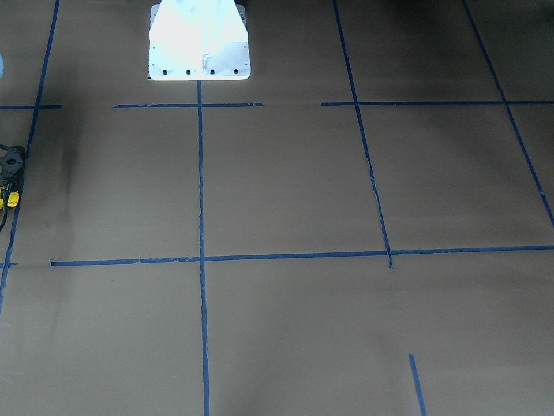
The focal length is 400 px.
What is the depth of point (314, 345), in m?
0.773
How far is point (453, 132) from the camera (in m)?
1.003
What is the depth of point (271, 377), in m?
0.748
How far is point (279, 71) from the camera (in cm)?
105.6
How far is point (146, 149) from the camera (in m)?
0.936
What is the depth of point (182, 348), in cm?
75.9
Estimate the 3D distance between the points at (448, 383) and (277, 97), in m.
0.728
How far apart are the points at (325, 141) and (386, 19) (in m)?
0.478
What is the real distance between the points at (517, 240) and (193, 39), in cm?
88.9
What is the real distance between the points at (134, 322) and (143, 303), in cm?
3.9
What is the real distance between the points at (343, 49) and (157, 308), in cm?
83.7
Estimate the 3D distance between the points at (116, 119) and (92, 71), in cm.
16.4
